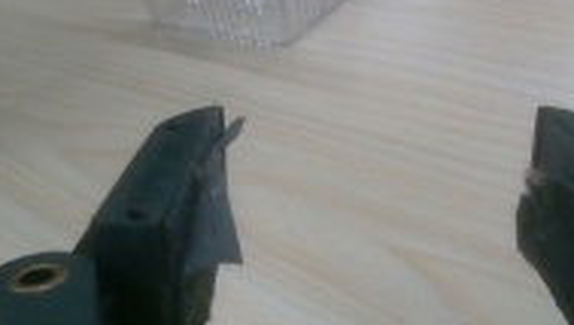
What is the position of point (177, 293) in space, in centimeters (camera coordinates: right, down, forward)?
(-1.2, 1.4, 7.5)

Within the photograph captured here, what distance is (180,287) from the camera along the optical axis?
0.249 feet

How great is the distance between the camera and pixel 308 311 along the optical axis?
204 millimetres

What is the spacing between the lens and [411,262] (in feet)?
0.692

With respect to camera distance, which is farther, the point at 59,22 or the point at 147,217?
the point at 59,22

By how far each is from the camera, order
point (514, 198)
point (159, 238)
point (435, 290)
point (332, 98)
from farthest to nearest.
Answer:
point (332, 98) > point (514, 198) > point (435, 290) > point (159, 238)

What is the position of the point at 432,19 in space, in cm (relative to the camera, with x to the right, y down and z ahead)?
(7.6, -7.4, 33.5)

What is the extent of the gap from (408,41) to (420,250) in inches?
5.53

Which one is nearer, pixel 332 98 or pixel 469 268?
pixel 469 268

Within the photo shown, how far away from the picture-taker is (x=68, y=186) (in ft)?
0.900

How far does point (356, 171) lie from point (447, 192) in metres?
0.036

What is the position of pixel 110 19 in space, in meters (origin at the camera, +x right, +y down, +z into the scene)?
(-0.106, -0.087, 0.400)

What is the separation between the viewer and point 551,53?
0.292 m

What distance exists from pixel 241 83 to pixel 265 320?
0.142 metres

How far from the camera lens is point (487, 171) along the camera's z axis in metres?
0.238

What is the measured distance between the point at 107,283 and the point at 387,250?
15.5 cm

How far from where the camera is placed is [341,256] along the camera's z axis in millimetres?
218

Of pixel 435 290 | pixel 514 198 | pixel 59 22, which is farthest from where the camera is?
pixel 59 22

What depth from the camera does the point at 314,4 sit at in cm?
34.3

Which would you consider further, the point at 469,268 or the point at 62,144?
the point at 62,144

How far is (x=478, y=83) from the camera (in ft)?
0.929

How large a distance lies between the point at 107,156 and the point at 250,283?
0.341 feet

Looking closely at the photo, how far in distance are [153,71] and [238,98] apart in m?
0.061
